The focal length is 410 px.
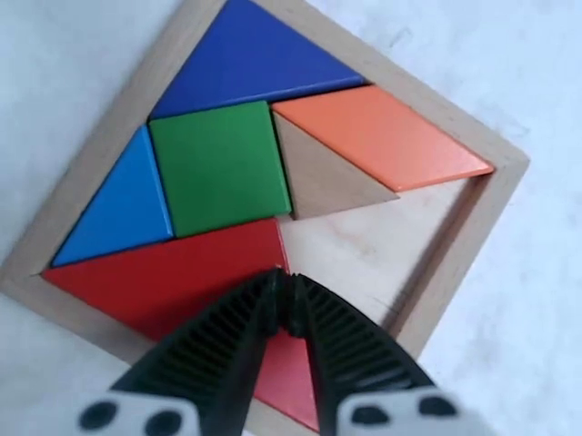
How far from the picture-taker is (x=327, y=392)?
0.267 feet

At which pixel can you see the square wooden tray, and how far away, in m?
(497, 191), 0.149 m

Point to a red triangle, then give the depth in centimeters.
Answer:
[172,282], 13.3 centimeters

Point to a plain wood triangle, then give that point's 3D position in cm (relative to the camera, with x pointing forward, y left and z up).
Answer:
[318, 182], at (13.8, -0.7, 1.2)

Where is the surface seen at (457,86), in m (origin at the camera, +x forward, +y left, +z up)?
(0.159, -0.061, 0.051)

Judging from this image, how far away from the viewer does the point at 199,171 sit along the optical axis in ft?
0.436

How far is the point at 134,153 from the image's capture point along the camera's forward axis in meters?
0.131

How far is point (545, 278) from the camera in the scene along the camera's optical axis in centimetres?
16.1

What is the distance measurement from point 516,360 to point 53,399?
167 millimetres

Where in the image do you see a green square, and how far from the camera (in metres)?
(218,163), 0.134 metres

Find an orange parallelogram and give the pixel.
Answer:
(381, 135)

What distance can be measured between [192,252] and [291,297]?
0.119ft

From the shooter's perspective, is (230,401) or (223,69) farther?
(223,69)

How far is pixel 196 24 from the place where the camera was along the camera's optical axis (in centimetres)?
13.7

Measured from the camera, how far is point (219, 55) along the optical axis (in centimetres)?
13.6

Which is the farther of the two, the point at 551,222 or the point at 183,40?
the point at 551,222

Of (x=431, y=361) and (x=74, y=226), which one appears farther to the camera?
(x=431, y=361)

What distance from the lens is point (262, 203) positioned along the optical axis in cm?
13.6

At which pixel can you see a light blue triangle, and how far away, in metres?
(123,209), 0.130 metres

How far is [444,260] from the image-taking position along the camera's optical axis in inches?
5.71

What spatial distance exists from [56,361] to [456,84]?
0.174 meters

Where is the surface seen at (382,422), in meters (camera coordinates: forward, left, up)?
(0.072, -0.015, -0.036)
